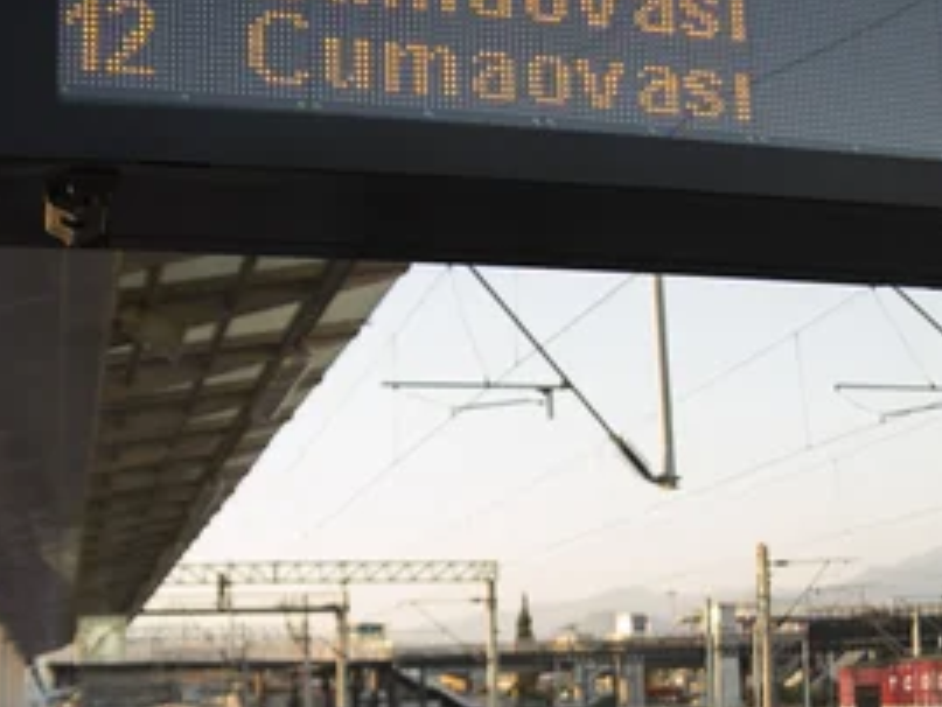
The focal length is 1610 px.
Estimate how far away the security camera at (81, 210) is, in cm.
344.9
